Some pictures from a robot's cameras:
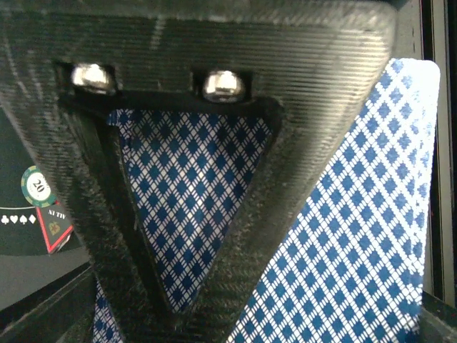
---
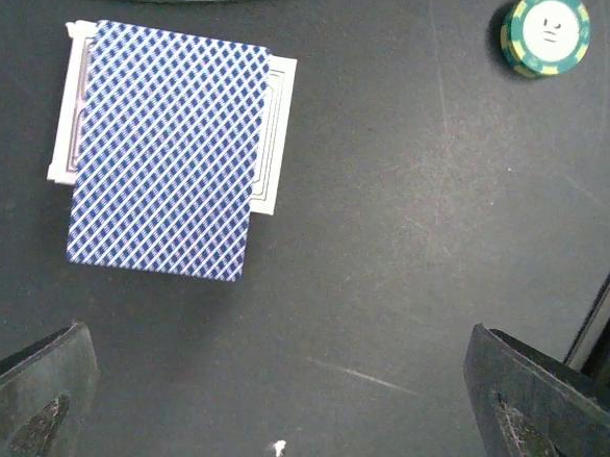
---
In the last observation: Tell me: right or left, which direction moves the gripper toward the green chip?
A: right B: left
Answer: A
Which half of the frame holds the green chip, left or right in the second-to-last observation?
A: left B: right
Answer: A
